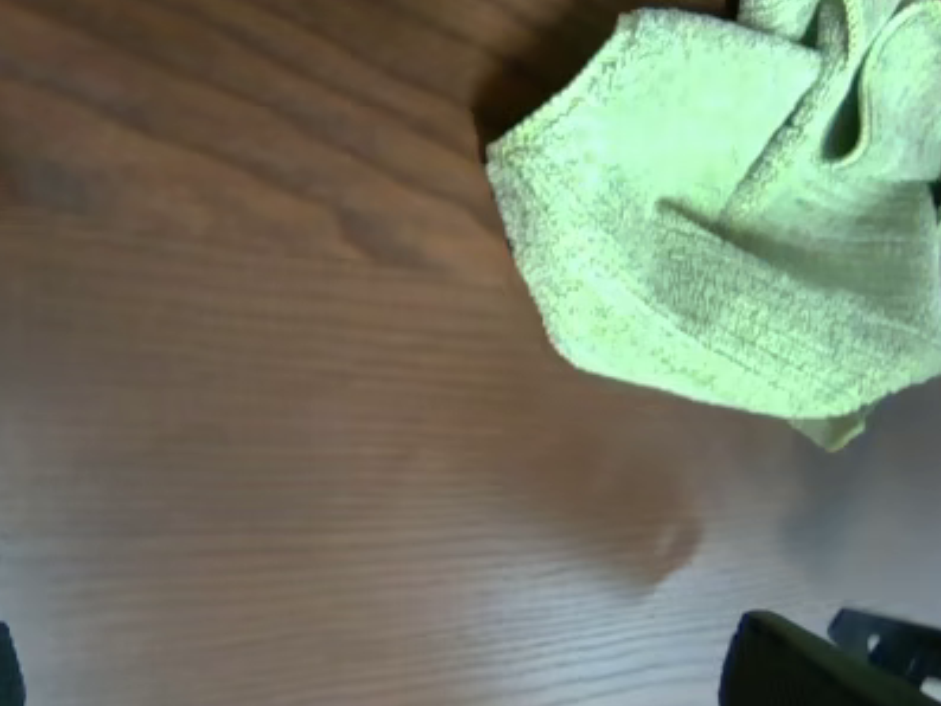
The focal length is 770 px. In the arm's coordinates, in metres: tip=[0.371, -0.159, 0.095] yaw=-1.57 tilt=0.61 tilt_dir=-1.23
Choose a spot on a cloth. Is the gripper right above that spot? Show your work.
Cloth: pixel (738, 181)
Going straight down, the gripper lands at: (104, 426)
Offset right in the picture ~ 0.217 m
Offset up in the picture ~ 0.057 m
Picture right, in the arm's axes = (cos(yaw), sin(yaw)) = (cos(-1.57), sin(-1.57)) = (0.001, -1.000)
Picture up, in the arm's axes = (-sin(yaw), cos(yaw)) = (1.000, 0.001)
Move = offset right * picture right + offset up * picture up = 0.217 * (0.001, -1.000) + 0.057 * (1.000, 0.001) = (0.057, -0.217) m
Target = tip + move = (0.371, -0.159) + (0.057, -0.217) = (0.428, -0.376) m
Length of the move = sqrt(0.057**2 + (-0.217)**2) = 0.224 m
Lined up (within 0.02 m)? 0.224 >= 0.02, so no
